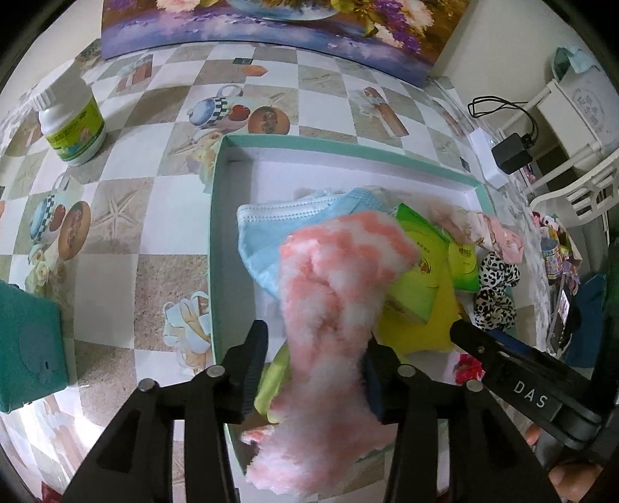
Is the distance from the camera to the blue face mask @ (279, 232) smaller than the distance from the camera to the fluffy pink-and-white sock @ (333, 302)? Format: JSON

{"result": false}

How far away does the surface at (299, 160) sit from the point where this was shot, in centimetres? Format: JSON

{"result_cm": 18.3}

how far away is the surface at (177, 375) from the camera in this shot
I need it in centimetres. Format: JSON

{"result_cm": 12.7}

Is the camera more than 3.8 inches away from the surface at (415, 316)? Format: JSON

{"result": true}

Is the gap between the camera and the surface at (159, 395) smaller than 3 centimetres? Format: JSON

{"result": false}

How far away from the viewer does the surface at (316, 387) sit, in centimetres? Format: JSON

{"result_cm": 8.1}

